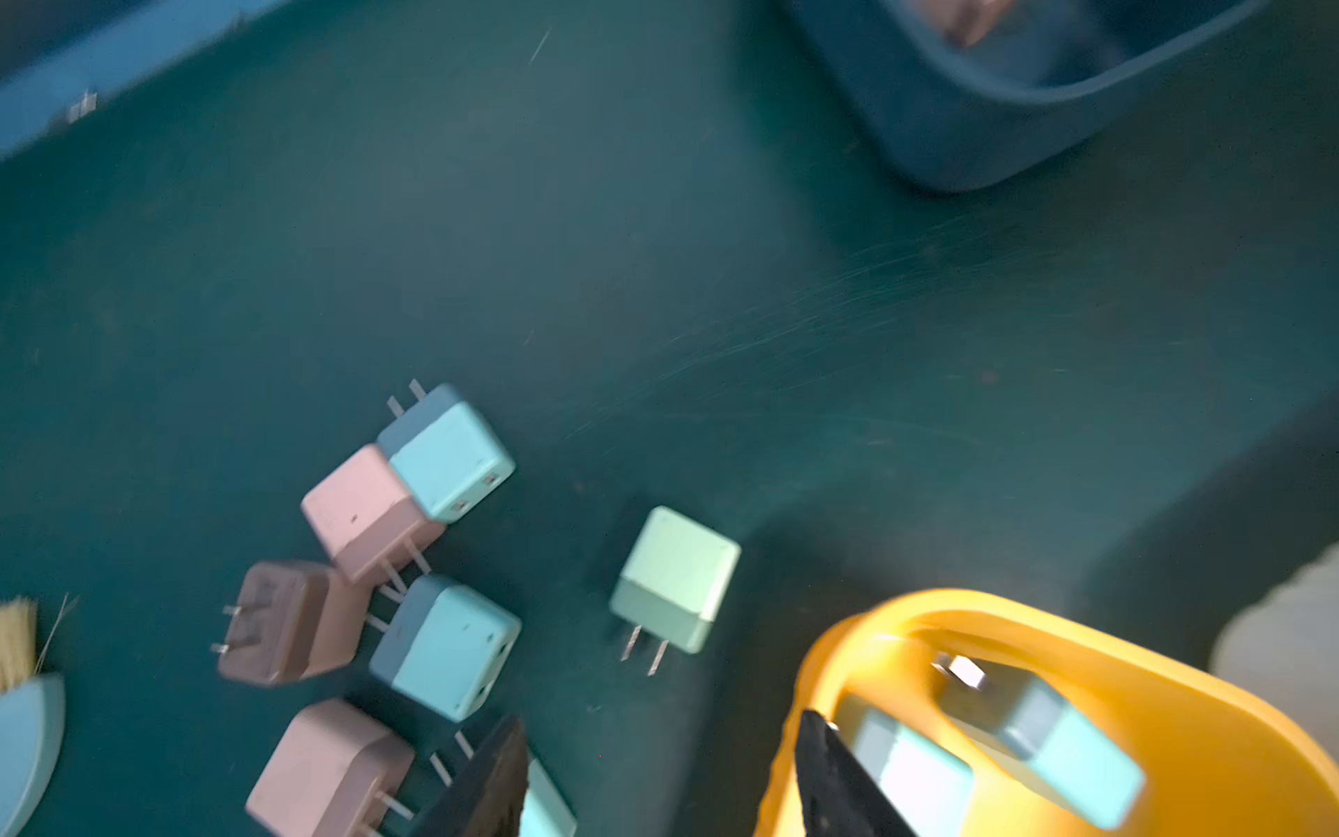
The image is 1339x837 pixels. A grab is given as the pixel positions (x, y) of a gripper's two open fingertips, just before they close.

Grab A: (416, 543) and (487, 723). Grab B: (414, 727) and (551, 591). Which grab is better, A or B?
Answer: B

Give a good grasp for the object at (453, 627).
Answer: [[397, 598], [527, 674]]

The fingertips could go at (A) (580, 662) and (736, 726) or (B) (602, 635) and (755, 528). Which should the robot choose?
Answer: B

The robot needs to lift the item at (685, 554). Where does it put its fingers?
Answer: [[614, 541], [739, 609]]

